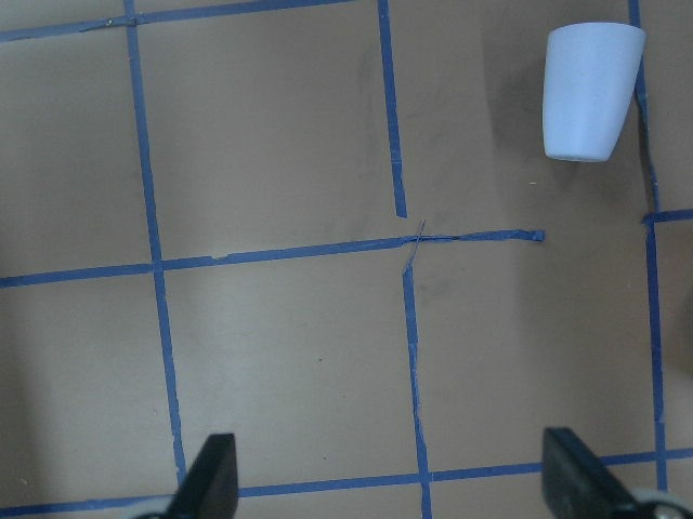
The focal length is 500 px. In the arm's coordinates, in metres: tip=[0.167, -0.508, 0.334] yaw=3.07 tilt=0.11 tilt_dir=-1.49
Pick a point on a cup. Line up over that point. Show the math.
Cup: at (592, 58)
Going straight down, the gripper lands at: (368, 317)
Gap right in the picture ≈ 0.190 m
Gap up in the picture ≈ 0.220 m
Picture right, in the arm's axes = (cos(yaw), sin(yaw)) = (cos(3.07), sin(3.07)) = (-0.997, 0.072)
Picture up, in the arm's axes = (-sin(yaw), cos(yaw)) = (-0.072, -0.997)
Move = gap right · picture right + gap up · picture up = 0.190 · (-0.997, 0.072) + 0.220 · (-0.072, -0.997) = (-0.205, -0.206) m
New position = tip + move = (0.167, -0.508) + (-0.205, -0.206) = (-0.038, -0.714) m
Distance to move = √((-0.205)² + (-0.206)²) = 0.291 m
Lined up before the move (within 0.02 m)? 0.291 ≥ 0.02, so no
